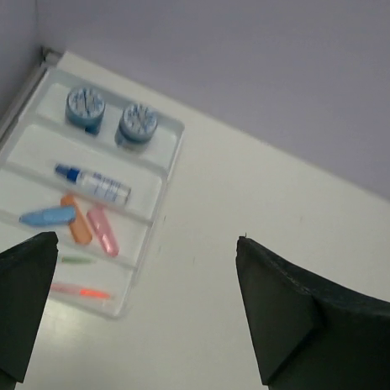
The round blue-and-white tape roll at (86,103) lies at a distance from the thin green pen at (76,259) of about 9.9 inches.
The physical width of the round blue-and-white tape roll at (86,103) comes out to 2.4 inches.
